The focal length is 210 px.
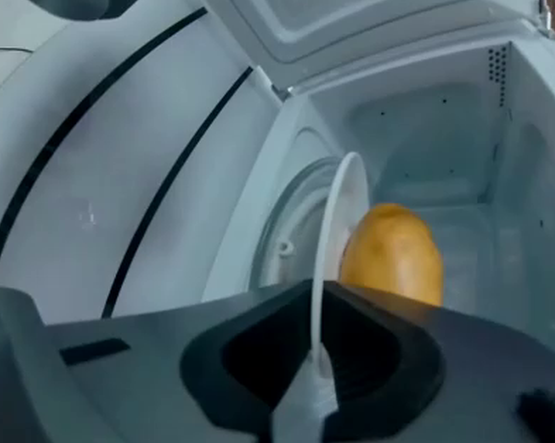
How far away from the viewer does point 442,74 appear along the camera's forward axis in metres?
0.102

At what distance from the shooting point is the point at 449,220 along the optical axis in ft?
0.876

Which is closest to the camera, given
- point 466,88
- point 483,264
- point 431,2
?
point 431,2

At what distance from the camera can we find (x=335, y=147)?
21.3 cm

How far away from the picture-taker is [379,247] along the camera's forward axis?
11.6cm

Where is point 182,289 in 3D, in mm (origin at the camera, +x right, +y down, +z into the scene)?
(-69, 51, 157)

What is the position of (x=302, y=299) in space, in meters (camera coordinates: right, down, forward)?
(0.011, 0.039, 0.105)

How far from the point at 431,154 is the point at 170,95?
276mm

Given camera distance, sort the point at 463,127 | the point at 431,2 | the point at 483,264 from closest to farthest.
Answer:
the point at 431,2, the point at 463,127, the point at 483,264

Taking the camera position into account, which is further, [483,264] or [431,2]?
[483,264]

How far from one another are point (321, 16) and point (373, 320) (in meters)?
0.194

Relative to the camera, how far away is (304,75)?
16.1cm

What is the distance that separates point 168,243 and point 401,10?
22.6 centimetres

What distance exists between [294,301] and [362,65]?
17.0 cm

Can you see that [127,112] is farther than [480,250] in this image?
No

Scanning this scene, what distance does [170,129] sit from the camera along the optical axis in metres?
0.142

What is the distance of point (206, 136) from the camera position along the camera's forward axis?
16.2cm

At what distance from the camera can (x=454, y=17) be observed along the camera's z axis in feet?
0.217

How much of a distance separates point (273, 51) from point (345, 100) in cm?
8.0

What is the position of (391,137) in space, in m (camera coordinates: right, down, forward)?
(0.126, -0.091, 0.201)

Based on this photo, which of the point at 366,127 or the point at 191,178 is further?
the point at 366,127

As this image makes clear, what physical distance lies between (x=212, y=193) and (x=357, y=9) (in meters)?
0.176

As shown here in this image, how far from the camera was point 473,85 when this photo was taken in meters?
0.097
